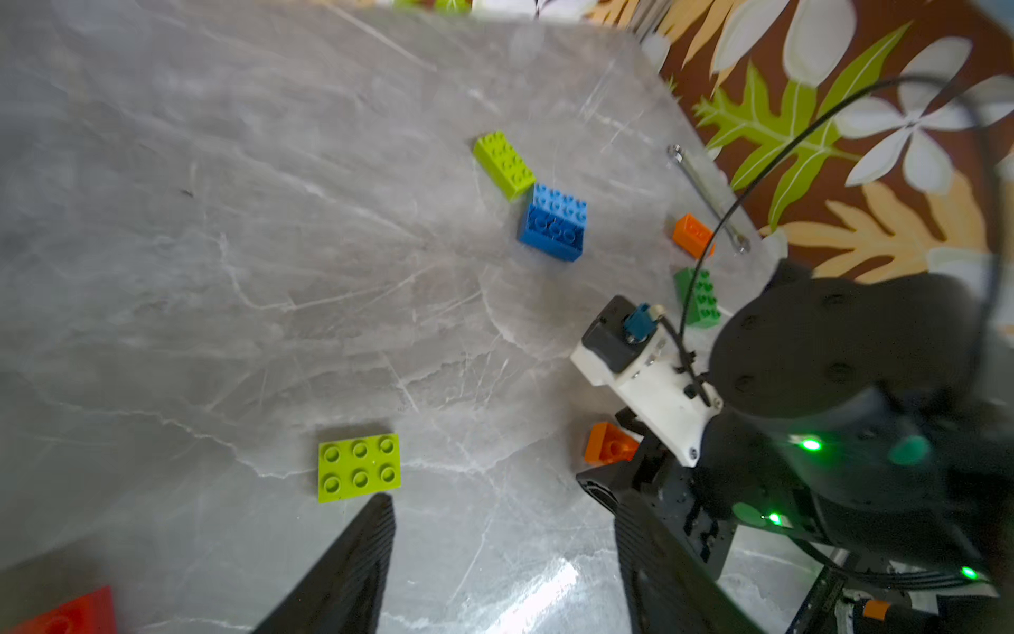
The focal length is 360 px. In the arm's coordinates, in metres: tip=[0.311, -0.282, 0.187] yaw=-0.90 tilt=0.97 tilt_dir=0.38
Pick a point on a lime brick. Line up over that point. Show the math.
Lime brick: at (360, 463)
Going straight down, the gripper lands at: (407, 501)
Offset right in the picture ≈ -0.034 m
Offset up in the picture ≈ 0.020 m
Picture right, in the arm's axes = (cos(yaw), sin(yaw)) = (cos(-0.90), sin(-0.90)) = (0.622, -0.783)
Picture up, in the arm's axes = (-sin(yaw), cos(yaw)) = (0.783, 0.622)
Move = offset right * picture right + offset up * picture up = -0.034 * (0.622, -0.783) + 0.020 * (0.783, 0.622) = (-0.005, 0.039) m
Target = tip + move = (0.311, -0.282) + (-0.005, 0.039) = (0.306, -0.243) m
Length of the move = sqrt((-0.005)^2 + 0.039^2) = 0.039 m
Lined up already (within 0.02 m)? 0.039 >= 0.02, so no
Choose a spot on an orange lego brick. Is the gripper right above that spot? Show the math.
Orange lego brick: at (692, 234)
Going straight down, the gripper lands at: (407, 501)
Offset right in the picture ≈ 0.310 m
Offset up in the picture ≈ 0.273 m
Picture right, in the arm's axes = (cos(yaw), sin(yaw)) = (cos(-0.90), sin(-0.90)) = (0.622, -0.783)
Picture up, in the arm's axes = (-sin(yaw), cos(yaw)) = (0.783, 0.622)
Move = offset right * picture right + offset up * picture up = 0.310 * (0.622, -0.783) + 0.273 * (0.783, 0.622) = (0.407, -0.073) m
Target = tip + move = (0.311, -0.282) + (0.407, -0.073) = (0.718, -0.355) m
Length of the move = sqrt(0.407^2 + (-0.073)^2) = 0.413 m
Lined up (within 0.02 m)? 0.413 >= 0.02, so no
